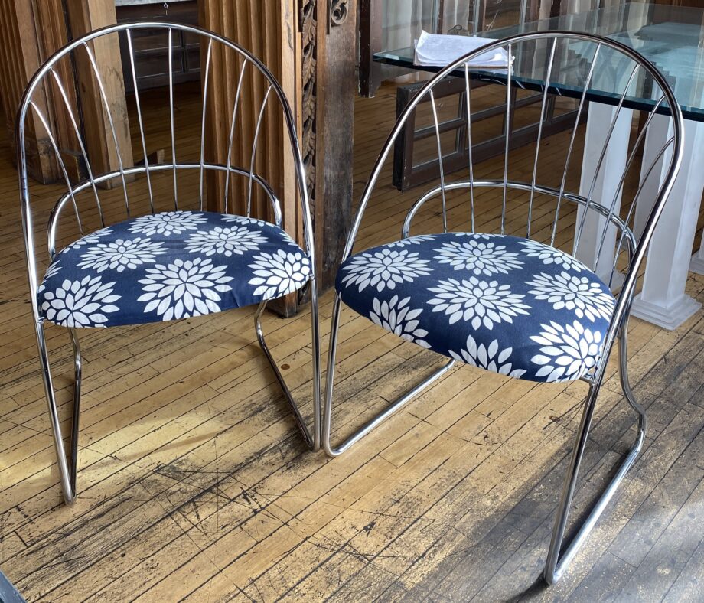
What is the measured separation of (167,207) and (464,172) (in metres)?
1.29

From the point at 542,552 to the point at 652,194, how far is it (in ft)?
4.40

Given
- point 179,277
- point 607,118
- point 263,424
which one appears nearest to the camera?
point 179,277

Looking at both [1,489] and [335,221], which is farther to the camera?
[335,221]

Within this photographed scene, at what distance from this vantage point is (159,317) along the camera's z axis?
1.22 meters

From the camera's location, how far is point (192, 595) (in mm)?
1222

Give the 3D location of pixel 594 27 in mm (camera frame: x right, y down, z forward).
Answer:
(842, -951, 2580)

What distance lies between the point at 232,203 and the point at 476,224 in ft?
3.17

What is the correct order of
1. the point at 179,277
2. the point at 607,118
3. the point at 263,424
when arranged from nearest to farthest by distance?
the point at 179,277 → the point at 263,424 → the point at 607,118

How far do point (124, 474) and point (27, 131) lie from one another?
6.82ft

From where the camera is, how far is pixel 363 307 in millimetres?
1255

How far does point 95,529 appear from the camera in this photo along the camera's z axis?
135 cm

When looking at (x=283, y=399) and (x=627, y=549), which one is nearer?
(x=627, y=549)

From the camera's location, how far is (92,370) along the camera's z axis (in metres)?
1.83

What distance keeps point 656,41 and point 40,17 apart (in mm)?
2184

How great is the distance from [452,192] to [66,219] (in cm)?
149

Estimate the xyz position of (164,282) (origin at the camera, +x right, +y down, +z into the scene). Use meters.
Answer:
(-0.32, -0.03, 1.27)

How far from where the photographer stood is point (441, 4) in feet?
9.84

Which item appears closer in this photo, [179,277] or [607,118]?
[179,277]

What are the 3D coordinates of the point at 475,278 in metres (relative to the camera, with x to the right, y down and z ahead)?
(0.21, -0.04, 1.27)

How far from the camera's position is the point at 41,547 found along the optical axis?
1.31 metres

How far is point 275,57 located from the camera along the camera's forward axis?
5.81 ft

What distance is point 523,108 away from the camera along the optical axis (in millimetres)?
3736
